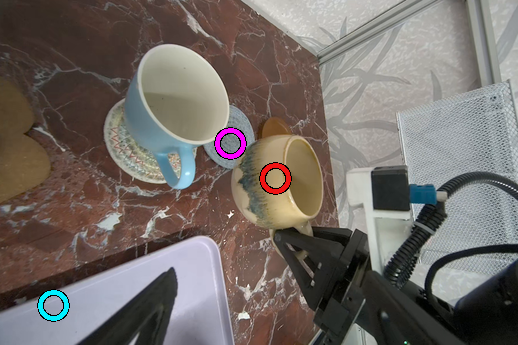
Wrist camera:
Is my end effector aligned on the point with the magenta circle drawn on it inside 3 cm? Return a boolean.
False
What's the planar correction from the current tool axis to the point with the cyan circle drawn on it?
Left: 19.1 cm / down: 9.0 cm.
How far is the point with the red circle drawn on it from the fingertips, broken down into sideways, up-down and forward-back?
Right: 0.7 cm / up: 0.2 cm / forward: 9.6 cm.
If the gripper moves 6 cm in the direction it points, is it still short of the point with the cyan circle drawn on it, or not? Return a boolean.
False
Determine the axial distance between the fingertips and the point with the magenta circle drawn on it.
25.7 cm.
